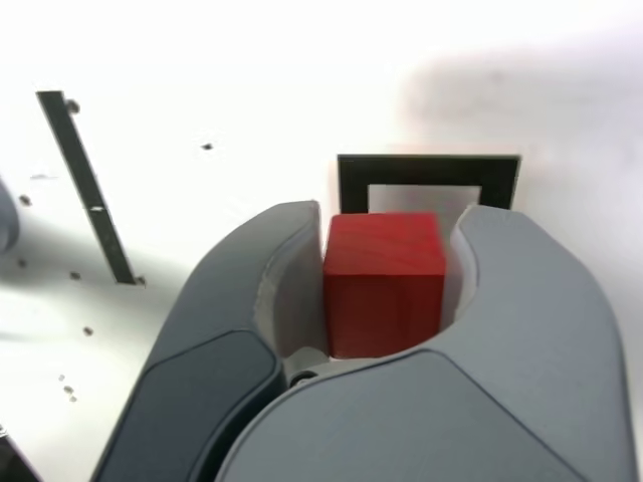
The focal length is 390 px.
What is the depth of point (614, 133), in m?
0.19
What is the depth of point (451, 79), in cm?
19.1
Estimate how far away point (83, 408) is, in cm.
44.3
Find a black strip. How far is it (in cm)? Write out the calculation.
Position in the image: (85, 199)
Edge pixels: (48, 91), (124, 282)
Apparent size = √((124 - 48)² + (282 - 91)²) = 206 px
Actual size ≈ 14.7 cm
Distance from the camera = focal length × actual size / apparent size = 390 × 14.7 / 206 = 27.8 cm
